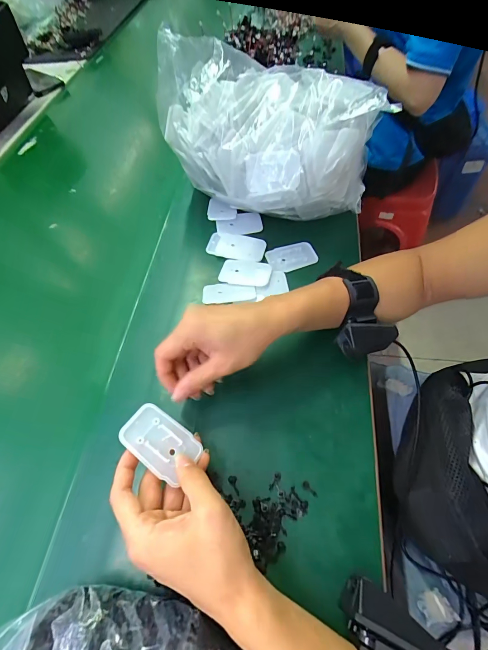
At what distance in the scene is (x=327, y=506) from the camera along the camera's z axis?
300 millimetres

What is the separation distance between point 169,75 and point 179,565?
488 millimetres

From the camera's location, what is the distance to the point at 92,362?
1161mm

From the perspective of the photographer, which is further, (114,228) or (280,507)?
(114,228)

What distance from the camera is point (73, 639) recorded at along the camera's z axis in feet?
0.715

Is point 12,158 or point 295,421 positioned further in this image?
point 12,158

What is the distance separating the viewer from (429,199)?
0.935 meters

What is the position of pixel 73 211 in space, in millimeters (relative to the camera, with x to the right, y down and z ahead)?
(-426, -284, 793)

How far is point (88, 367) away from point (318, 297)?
106.6 centimetres

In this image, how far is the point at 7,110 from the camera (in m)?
0.695

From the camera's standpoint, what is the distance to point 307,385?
0.360 m

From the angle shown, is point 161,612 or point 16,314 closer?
point 161,612

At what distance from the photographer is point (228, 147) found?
0.388 m

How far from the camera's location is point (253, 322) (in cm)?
29.2

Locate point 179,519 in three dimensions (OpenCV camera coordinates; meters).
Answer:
(-0.046, 0.140, 0.229)

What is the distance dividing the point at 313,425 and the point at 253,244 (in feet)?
0.855

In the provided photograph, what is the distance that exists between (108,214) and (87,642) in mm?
847

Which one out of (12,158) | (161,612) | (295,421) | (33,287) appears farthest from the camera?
(33,287)

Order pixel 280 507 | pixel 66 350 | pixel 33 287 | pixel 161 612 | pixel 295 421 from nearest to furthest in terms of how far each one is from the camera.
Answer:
pixel 161 612
pixel 280 507
pixel 295 421
pixel 33 287
pixel 66 350

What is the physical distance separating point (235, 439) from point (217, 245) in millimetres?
271

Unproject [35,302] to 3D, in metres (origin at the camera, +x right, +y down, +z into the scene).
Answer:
(-0.631, -0.068, 0.961)

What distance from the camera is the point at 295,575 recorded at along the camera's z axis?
0.891 feet

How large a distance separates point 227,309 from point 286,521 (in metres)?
0.204
